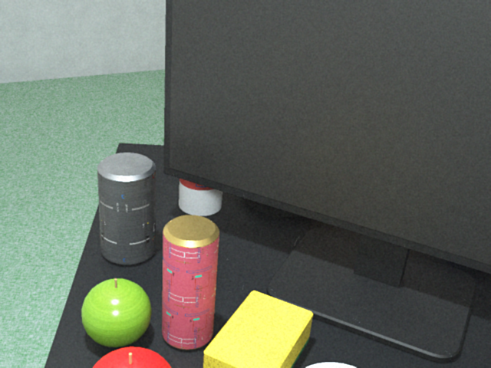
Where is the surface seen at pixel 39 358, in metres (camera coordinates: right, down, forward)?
(-0.505, 0.428, 1.571)

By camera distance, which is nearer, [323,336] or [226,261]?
[323,336]

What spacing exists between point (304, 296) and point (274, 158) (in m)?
0.161

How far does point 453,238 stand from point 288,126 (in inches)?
8.39

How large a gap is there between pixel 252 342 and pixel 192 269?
0.091 metres

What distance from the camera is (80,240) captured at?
2016mm

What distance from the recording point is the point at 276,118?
2.346 feet

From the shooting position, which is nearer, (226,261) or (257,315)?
(257,315)

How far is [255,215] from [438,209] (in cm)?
28.4

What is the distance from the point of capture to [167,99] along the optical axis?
2.526ft

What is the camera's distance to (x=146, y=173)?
720 millimetres

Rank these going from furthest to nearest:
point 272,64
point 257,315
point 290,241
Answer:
point 290,241, point 272,64, point 257,315

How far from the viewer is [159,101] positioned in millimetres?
3046

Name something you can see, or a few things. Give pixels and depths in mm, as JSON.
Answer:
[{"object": "can", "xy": [126, 208], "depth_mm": 723}]

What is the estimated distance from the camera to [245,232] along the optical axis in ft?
2.782

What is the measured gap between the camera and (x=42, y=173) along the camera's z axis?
2.365 metres

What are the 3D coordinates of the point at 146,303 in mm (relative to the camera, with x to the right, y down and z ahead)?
(-98, 119, 639)

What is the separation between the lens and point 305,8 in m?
0.647
